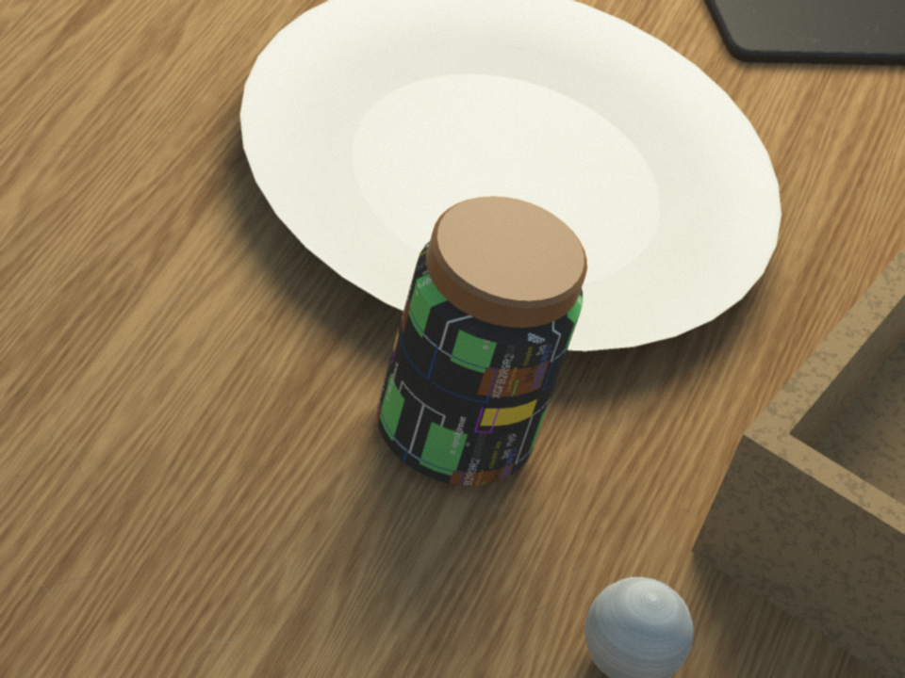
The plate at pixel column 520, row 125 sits 112.6 centimeters from the camera.
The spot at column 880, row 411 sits 103.7 centimeters from the camera.
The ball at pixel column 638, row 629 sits 87.1 centimeters from the camera.
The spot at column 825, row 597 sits 92.7 centimeters from the camera.
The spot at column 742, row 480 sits 91.9 centimeters from the camera.
